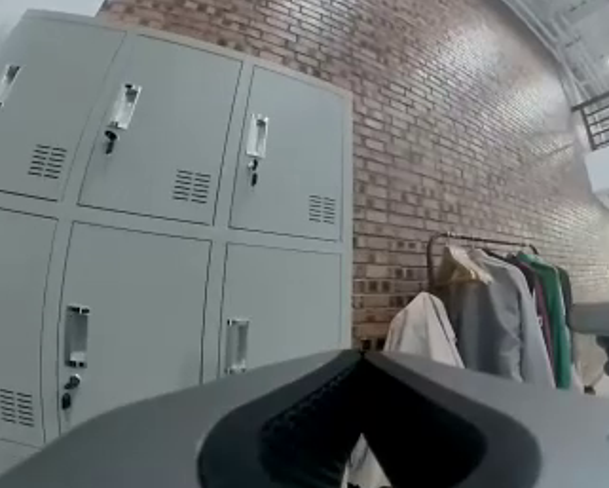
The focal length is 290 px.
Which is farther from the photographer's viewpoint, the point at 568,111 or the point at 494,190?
the point at 568,111

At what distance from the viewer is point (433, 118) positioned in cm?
152.7

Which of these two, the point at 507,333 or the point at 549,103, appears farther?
the point at 549,103

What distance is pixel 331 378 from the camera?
0.295 feet

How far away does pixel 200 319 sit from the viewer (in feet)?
1.730

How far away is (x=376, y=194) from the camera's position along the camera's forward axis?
128.4 cm

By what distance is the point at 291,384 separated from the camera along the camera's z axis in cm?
8.3

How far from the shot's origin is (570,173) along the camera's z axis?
2.430 metres

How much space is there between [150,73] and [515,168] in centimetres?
243.6

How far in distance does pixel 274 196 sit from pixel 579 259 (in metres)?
3.470

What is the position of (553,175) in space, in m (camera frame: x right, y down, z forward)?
(2.475, -0.634, 2.200)

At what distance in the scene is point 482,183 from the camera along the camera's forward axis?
1.653m

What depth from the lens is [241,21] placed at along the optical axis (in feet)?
3.544

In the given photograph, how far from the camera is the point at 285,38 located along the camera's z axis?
117.1 cm

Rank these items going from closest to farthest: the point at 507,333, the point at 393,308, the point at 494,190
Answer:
the point at 507,333
the point at 393,308
the point at 494,190

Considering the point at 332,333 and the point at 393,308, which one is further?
the point at 393,308

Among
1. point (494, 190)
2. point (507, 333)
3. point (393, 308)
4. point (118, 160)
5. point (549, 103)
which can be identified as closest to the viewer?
point (118, 160)

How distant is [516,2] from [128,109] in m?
5.021

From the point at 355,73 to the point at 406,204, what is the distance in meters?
0.744

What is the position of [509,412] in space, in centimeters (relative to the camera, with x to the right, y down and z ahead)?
(4.9, 4.3, 5.6)

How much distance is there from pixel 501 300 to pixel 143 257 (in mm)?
1122

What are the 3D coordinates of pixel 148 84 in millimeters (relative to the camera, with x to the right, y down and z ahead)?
(-346, -336, 532)

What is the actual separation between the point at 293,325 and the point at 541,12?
18.302 feet
